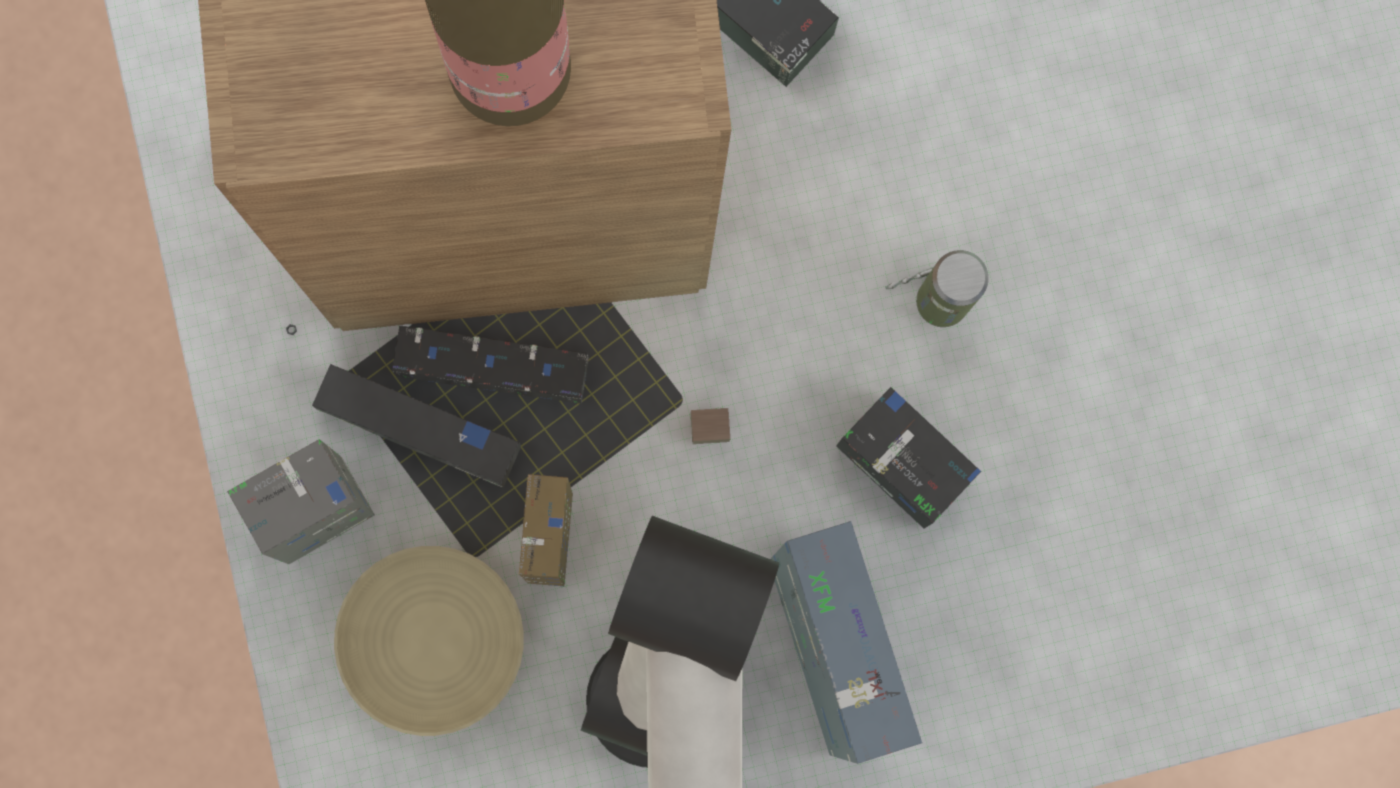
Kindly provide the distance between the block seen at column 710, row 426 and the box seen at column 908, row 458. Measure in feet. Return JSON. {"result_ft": 0.6}
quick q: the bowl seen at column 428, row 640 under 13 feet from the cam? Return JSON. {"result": true}
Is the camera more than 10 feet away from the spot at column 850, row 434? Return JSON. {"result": false}
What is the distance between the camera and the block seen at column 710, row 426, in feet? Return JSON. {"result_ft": 7.2}
